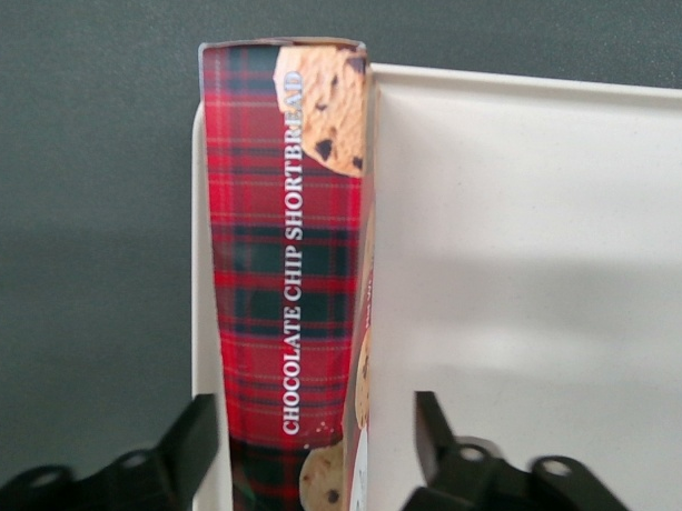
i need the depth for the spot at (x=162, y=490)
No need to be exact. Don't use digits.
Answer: four inches
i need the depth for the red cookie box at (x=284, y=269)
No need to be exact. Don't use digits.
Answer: four inches
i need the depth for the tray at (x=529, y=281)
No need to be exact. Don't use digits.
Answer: eight inches
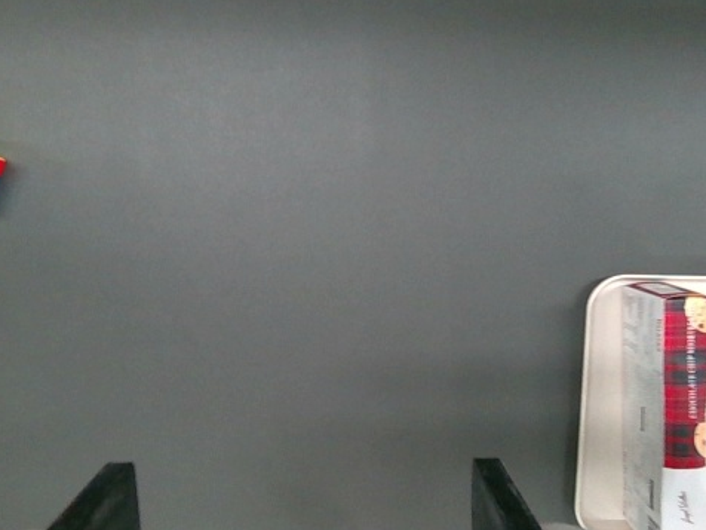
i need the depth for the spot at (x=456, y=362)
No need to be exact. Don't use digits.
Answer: twenty-two inches
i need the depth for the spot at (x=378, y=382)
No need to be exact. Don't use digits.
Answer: twenty-two inches
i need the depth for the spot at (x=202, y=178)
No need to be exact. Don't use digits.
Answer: twenty-two inches
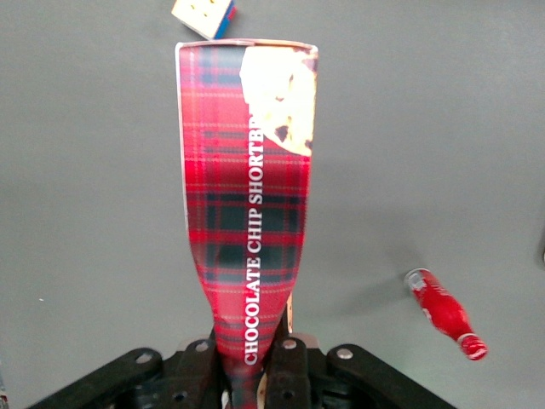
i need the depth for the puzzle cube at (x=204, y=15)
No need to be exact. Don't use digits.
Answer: seventeen inches
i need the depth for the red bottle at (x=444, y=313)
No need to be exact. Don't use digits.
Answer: nineteen inches
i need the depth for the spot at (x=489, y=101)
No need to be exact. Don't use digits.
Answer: twenty inches
